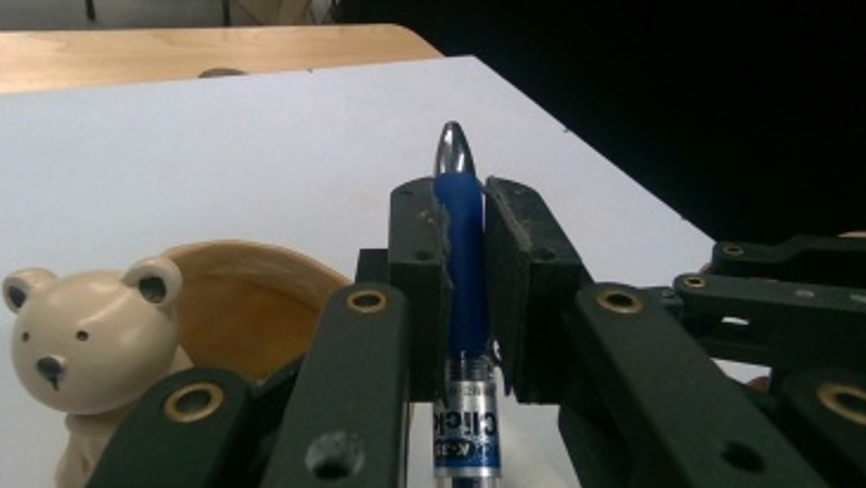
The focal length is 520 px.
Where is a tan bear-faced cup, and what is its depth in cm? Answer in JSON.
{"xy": [214, 304], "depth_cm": 15.1}
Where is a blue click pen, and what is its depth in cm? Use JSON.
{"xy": [467, 446], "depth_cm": 7.6}
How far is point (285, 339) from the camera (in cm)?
16.2
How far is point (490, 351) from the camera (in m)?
0.09
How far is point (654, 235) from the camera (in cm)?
37.8
